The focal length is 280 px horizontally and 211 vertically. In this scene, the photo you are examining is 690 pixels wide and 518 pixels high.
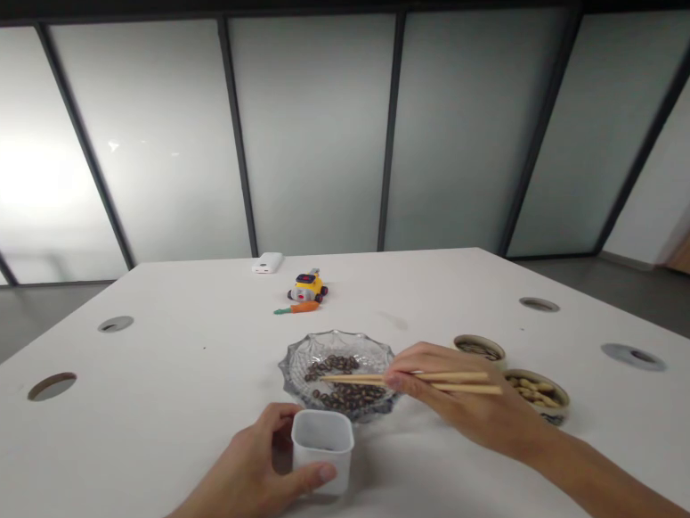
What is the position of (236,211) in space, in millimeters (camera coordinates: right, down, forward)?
(-793, -464, 1891)

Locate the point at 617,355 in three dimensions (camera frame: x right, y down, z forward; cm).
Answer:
(44.5, 20.9, 58.7)

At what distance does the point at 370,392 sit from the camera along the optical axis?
435mm

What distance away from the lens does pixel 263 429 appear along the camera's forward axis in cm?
30.3

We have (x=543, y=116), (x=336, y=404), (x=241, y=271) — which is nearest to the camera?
(x=336, y=404)

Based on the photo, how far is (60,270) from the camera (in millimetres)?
2171

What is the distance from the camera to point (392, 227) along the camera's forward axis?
2.338 m

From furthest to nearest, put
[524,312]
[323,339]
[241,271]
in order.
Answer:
[241,271], [524,312], [323,339]

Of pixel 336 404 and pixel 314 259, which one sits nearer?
pixel 336 404

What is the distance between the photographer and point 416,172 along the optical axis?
6.726 feet

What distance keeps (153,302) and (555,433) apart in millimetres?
743

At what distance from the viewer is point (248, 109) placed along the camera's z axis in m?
1.539

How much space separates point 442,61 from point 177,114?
1608 mm

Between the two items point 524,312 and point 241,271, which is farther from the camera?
point 241,271

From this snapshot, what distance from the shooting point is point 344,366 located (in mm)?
486

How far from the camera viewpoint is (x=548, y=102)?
74.50 inches

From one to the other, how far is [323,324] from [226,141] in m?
1.724

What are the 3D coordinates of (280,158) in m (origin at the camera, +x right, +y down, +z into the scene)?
(-0.437, -0.901, 1.761)

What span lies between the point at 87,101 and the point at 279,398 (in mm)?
2284

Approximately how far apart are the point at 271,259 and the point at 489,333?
1.985 feet

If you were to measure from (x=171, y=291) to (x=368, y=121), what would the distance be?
1769mm

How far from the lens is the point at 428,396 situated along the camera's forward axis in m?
0.282

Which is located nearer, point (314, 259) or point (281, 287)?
point (281, 287)
